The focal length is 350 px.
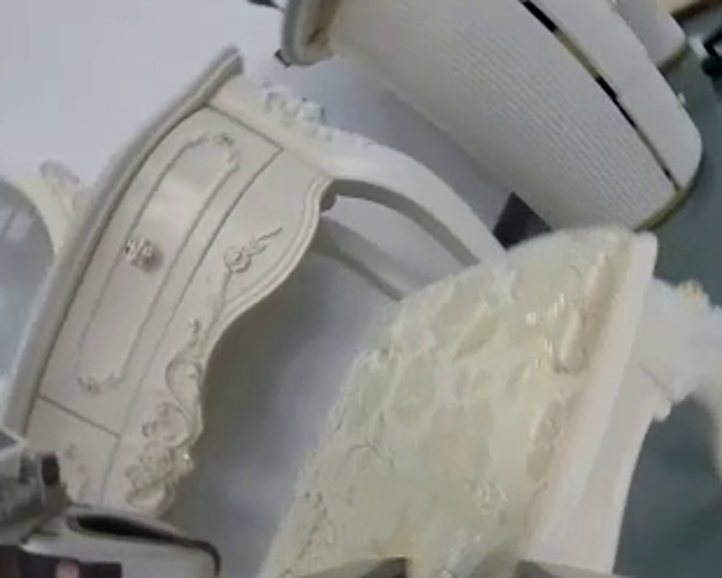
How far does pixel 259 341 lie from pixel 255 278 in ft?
1.316

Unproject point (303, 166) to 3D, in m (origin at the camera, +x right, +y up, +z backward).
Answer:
(-0.079, 0.164, -0.501)

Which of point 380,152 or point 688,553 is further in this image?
point 380,152

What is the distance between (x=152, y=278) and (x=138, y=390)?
0.129 metres

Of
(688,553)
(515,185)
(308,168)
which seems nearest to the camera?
(688,553)

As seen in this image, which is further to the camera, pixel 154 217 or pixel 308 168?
pixel 308 168

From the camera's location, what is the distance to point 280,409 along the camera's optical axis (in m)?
0.795

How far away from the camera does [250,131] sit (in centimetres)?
48.8

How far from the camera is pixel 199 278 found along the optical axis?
42.7 centimetres

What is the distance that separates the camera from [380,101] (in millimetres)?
1042

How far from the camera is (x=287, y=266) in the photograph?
1.477 ft

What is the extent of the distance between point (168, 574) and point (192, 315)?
1.006ft

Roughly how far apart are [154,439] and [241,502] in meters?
0.451

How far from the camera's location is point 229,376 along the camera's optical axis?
770 millimetres

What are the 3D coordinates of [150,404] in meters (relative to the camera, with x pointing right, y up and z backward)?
(-0.255, -0.120, -0.396)

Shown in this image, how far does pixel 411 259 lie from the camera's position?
96.3 centimetres

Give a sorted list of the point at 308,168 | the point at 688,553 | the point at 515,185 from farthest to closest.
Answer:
the point at 515,185
the point at 308,168
the point at 688,553

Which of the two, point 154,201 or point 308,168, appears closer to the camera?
point 154,201

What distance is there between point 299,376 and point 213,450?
0.254m

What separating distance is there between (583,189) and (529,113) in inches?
7.15

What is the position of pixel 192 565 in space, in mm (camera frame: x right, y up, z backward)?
(-107, -145, -162)

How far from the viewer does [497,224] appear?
108.2 centimetres

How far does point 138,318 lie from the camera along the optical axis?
412 millimetres
